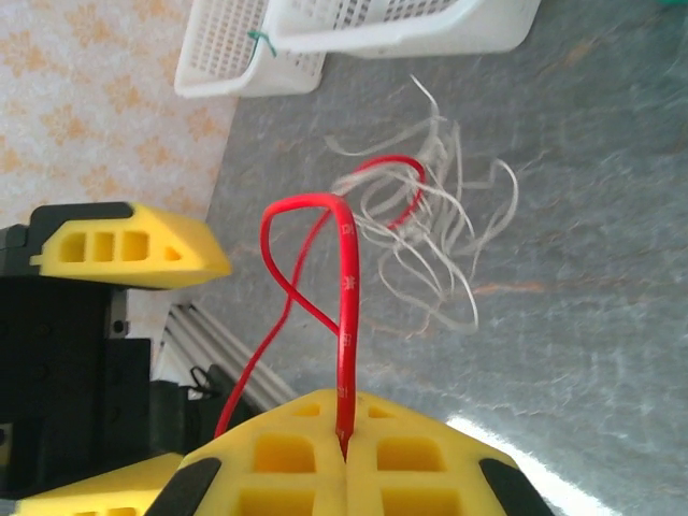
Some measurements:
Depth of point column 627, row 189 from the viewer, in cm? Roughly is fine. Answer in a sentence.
Measured from the camera, point column 627, row 189 is 26 cm away.

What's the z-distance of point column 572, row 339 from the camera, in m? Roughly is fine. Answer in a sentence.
In this image, the depth of point column 572, row 339 is roughly 0.27 m.

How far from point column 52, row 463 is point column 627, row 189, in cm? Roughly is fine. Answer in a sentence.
The straight-line distance between point column 627, row 189 and point column 52, row 463 is 32 cm.

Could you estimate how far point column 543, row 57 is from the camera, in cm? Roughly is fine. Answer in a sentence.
Along the camera's viewing axis, point column 543, row 57 is 31 cm out.

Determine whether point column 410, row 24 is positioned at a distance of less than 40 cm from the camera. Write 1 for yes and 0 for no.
1

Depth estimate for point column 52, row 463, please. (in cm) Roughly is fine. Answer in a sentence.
The range from the camera to point column 52, row 463 is 16 cm.

